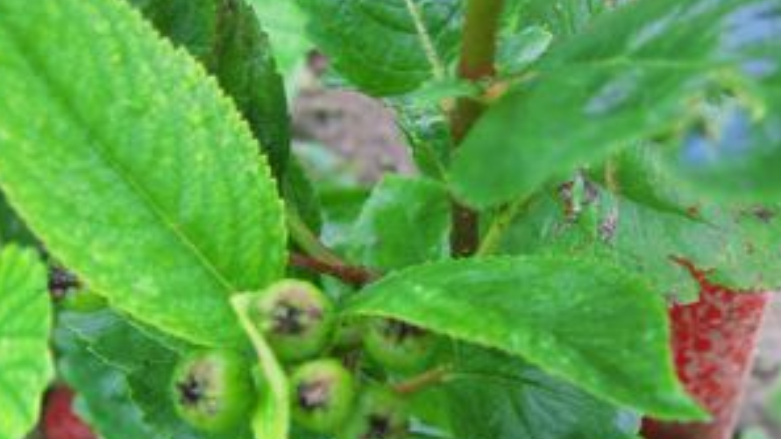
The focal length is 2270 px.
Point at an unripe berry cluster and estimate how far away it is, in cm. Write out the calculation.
Position in the image: (314, 371)
Endpoints: (177, 369), (416, 369)
Apparent size = 416 - 177 = 239 px
Actual size ~ 3.4 cm
Distance from the camera = focal length * actual size / apparent size = 2270 * 3.4 / 239 = 32.3 cm
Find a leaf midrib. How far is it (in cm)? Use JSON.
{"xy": [103, 148], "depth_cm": 31.2}
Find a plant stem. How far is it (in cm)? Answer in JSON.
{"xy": [485, 11], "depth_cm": 30.4}
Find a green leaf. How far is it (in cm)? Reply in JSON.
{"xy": [769, 72], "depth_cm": 26.2}
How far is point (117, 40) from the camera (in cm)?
30.8
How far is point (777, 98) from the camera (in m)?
0.257
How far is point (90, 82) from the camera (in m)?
0.308
